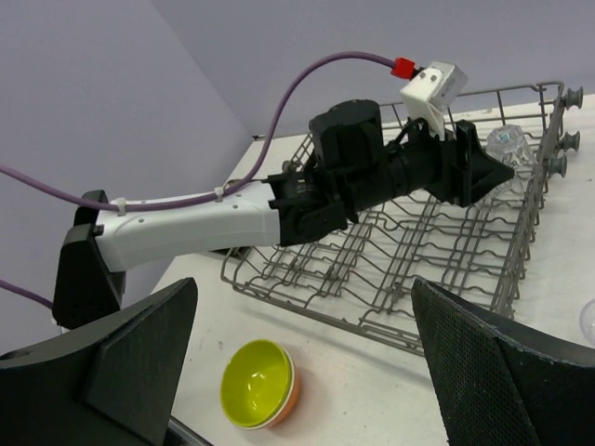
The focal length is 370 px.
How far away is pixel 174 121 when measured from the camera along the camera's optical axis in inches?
37.15

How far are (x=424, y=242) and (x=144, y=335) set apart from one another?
1.713ft

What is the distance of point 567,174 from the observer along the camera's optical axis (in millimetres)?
519

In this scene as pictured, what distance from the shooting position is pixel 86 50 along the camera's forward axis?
775 mm

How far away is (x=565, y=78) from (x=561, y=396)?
72.8 cm

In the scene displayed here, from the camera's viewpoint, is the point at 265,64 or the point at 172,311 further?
the point at 265,64

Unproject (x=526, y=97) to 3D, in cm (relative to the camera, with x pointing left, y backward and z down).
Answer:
(-39.5, -64.3, -23.5)

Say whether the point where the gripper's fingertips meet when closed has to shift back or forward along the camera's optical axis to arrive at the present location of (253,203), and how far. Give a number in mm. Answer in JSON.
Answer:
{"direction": "forward", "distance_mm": 223}

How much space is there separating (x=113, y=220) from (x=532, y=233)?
49.9 cm

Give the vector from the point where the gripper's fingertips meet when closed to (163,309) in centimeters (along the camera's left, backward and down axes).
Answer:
(4.2, 3.7, 0.7)

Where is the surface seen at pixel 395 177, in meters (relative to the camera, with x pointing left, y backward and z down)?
(-0.099, -0.400, -0.056)

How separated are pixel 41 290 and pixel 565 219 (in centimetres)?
93.8

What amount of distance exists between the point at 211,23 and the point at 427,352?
0.92m

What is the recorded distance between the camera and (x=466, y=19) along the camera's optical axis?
0.60 meters

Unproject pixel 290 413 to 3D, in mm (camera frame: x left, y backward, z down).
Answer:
(20, -508, 257)

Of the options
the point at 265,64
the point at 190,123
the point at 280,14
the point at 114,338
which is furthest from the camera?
the point at 190,123

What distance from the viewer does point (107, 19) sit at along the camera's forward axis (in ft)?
2.63

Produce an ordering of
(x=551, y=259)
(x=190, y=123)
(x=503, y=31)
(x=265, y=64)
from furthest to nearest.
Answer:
(x=190, y=123) → (x=265, y=64) → (x=503, y=31) → (x=551, y=259)

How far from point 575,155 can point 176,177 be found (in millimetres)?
853

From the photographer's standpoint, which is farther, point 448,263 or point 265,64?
point 265,64

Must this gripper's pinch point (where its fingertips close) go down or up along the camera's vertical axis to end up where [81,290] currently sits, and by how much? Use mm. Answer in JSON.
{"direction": "down", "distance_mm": 42}

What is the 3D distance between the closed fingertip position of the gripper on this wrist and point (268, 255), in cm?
59.1

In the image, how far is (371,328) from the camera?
0.52 m

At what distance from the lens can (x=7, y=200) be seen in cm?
69.3

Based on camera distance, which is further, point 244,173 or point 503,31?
point 244,173

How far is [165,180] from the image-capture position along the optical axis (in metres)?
0.94

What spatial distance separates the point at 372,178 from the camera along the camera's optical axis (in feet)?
1.29
